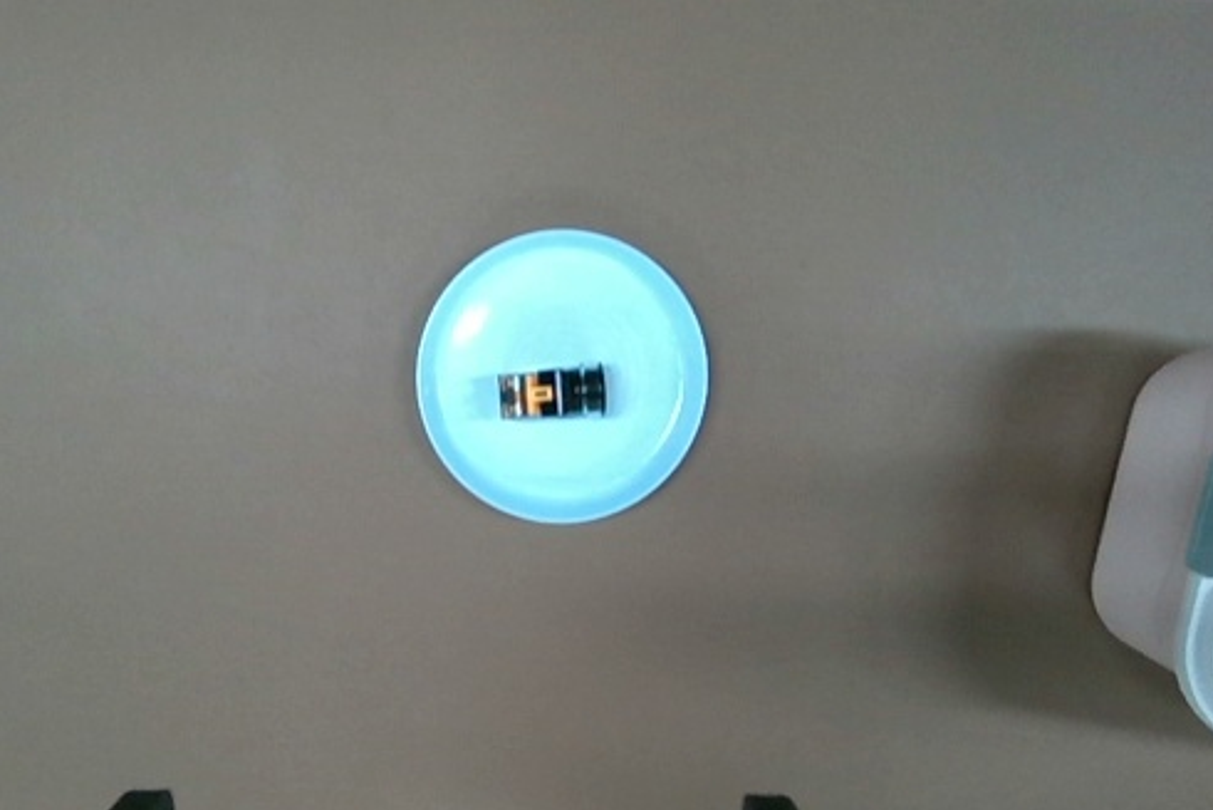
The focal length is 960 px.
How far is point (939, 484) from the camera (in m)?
0.631
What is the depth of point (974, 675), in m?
0.644
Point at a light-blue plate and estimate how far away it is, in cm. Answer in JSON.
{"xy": [553, 298], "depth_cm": 61.8}
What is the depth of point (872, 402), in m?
0.626
